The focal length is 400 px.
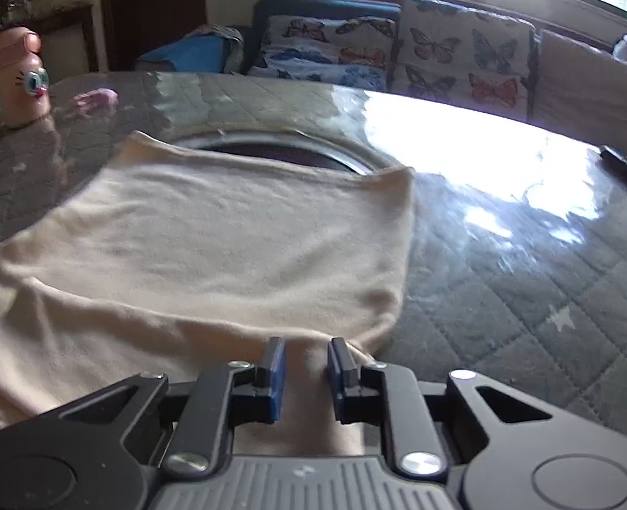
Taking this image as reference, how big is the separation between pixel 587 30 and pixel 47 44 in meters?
3.886

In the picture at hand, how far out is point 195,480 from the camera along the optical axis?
0.053 m

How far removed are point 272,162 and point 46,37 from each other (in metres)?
3.227

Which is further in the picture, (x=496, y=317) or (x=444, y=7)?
(x=444, y=7)

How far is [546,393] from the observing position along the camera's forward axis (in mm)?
184

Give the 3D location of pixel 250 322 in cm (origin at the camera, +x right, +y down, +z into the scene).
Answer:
(-3.4, 3.7, 21.5)

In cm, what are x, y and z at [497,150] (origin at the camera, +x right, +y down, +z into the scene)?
(21.8, -12.2, 42.4)

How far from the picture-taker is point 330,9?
64.64 inches

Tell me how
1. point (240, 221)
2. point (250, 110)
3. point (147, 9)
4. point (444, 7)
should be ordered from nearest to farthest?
point (240, 221), point (250, 110), point (444, 7), point (147, 9)

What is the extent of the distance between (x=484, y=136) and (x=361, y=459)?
484 mm

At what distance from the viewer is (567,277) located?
0.257 meters

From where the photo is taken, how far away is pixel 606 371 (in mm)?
191

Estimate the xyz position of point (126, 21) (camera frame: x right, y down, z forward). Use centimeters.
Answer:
(-132.9, -167.5, 226.9)

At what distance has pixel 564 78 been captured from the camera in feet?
4.458

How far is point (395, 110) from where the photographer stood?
1.642 feet

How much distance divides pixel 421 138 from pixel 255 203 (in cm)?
22.7

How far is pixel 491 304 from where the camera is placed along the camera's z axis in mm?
236

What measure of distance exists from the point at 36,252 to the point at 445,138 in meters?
0.429

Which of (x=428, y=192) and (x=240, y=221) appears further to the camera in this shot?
(x=428, y=192)

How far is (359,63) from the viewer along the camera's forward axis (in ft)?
5.289

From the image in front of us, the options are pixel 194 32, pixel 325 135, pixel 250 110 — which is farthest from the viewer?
pixel 194 32

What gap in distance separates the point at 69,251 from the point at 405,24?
172.5 cm

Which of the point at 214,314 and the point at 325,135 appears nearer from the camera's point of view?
the point at 214,314
